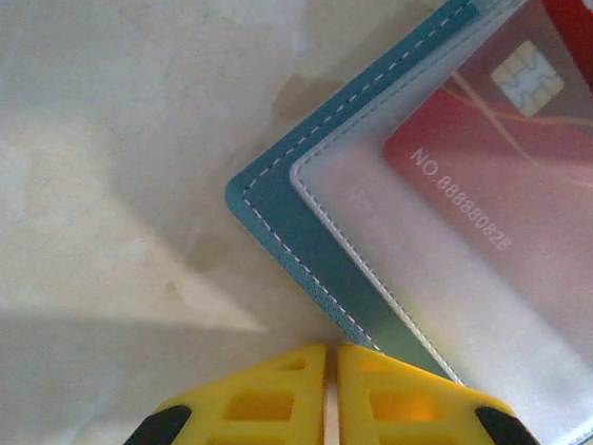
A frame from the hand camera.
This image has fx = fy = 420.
Left or right: which way must the jaws travel to line up with the red credit card at (511, 151)?
Answer: right
Vertically, in the gripper's view, how far is the red credit card at (511, 151) from the jaws' center line in cm?
Answer: up by 4.9
